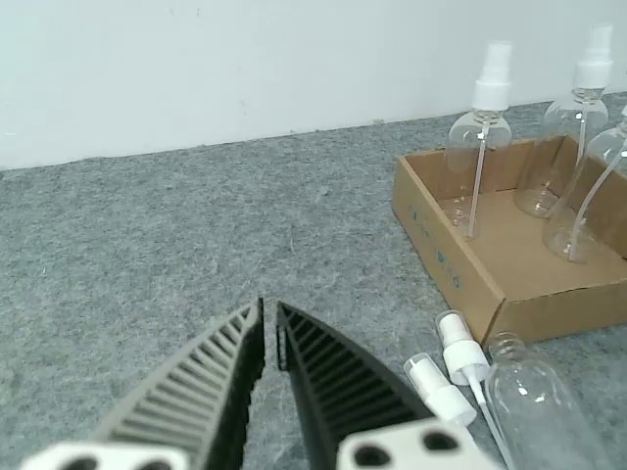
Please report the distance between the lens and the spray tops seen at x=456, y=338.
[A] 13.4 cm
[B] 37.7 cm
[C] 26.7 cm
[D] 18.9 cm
[C] 26.7 cm
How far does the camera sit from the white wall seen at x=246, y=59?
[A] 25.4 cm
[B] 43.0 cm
[B] 43.0 cm
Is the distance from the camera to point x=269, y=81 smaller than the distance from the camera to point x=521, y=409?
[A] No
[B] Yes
[A] No
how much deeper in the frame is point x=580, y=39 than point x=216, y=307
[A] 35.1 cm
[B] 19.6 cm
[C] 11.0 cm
[B] 19.6 cm
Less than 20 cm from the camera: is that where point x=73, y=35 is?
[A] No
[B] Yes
[A] No
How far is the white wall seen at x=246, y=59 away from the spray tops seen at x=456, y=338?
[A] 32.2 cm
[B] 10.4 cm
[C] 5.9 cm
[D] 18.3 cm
[A] 32.2 cm
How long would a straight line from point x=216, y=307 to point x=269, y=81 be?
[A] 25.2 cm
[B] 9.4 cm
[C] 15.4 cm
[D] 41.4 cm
[A] 25.2 cm
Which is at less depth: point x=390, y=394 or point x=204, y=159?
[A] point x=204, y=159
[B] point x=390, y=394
[B] point x=390, y=394
